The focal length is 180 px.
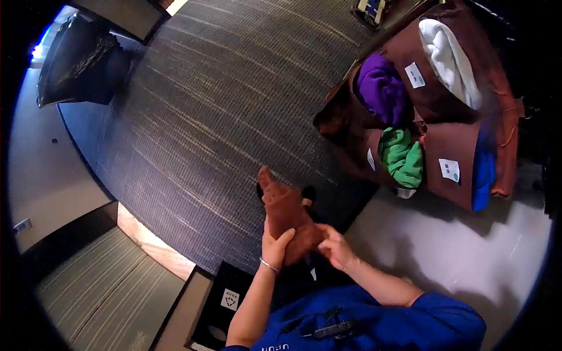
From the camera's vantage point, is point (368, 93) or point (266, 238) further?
point (266, 238)

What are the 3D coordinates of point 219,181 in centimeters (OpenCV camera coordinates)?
(-39.1, 4.9, 105.9)

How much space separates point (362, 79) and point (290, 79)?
725 millimetres

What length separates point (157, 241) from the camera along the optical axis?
111.6cm

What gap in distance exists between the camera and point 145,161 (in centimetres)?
101.9

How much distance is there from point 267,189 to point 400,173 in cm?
30.5

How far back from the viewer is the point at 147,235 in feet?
3.653

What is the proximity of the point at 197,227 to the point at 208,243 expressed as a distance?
0.135 meters

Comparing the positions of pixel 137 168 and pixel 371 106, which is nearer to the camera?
pixel 371 106

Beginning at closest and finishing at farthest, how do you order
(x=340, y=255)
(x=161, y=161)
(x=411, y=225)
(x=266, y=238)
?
(x=340, y=255) → (x=266, y=238) → (x=411, y=225) → (x=161, y=161)

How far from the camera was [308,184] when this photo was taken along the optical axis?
41.96 inches

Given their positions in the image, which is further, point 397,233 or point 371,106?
point 397,233

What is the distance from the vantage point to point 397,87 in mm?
279

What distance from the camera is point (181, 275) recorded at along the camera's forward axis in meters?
1.135

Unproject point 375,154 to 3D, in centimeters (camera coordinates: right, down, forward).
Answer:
(21.8, -4.4, 38.4)

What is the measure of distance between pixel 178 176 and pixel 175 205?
0.715 feet

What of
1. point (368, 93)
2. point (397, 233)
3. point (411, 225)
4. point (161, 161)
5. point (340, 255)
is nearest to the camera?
point (368, 93)

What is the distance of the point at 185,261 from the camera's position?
1137 millimetres

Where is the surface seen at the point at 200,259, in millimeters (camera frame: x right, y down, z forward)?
(-621, 652, 1144)

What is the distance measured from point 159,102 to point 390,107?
130.2cm

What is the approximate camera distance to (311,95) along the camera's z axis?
96.7 cm

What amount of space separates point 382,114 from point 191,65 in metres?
1.158

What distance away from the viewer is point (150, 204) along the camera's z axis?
1071 mm
